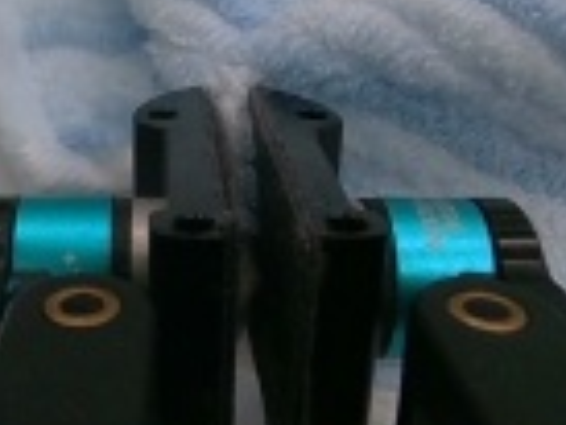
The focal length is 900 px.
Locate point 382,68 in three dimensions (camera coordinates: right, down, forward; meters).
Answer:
(0.012, -0.018, 0.111)

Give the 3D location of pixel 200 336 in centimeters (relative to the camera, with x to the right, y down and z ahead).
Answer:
(-0.7, 1.1, 8.0)

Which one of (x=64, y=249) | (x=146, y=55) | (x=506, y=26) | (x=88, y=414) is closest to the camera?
(x=88, y=414)

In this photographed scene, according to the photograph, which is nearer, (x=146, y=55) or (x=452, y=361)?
(x=452, y=361)

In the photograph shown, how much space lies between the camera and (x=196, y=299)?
0.08 metres

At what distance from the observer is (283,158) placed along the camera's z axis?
90 mm

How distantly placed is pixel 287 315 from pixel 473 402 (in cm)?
2.2

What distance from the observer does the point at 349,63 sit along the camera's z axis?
11.2cm

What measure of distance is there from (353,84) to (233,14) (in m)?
0.03

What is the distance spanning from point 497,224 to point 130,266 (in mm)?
34

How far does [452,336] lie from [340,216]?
0.01 meters

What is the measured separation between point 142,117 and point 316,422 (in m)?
0.04

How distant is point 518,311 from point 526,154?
0.134ft

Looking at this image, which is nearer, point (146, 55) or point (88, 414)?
point (88, 414)

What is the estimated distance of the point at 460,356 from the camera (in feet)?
0.23

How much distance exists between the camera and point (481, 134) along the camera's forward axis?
0.370ft

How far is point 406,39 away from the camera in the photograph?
0.11 m

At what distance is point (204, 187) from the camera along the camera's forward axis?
85 mm

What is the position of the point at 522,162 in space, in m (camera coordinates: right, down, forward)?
(0.028, -0.006, 0.114)

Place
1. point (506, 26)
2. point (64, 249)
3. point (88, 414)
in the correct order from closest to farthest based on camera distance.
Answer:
point (88, 414) < point (64, 249) < point (506, 26)

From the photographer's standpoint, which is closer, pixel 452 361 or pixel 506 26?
pixel 452 361

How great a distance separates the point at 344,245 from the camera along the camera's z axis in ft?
0.26

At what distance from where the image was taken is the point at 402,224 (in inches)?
3.39
